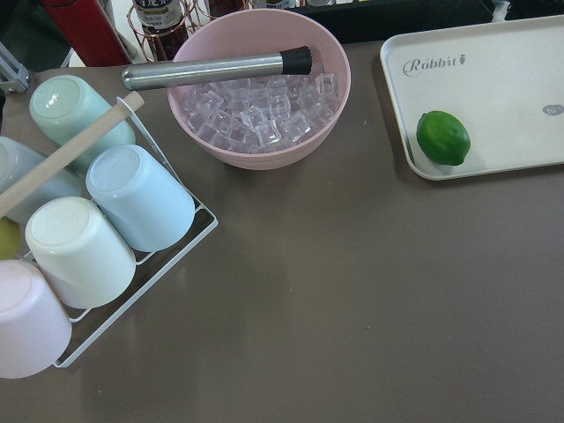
How far does the spot at pixel (301, 258) lie from the point of view of this shot?
about 46.0 centimetres
Tell me how far into the scene the spot at pixel (351, 164) sits, measured from the camera.
about 50.0 centimetres
What's the straight distance from the spot at pixel (293, 58) over to the spot at pixel (332, 189)?
about 15.4 centimetres
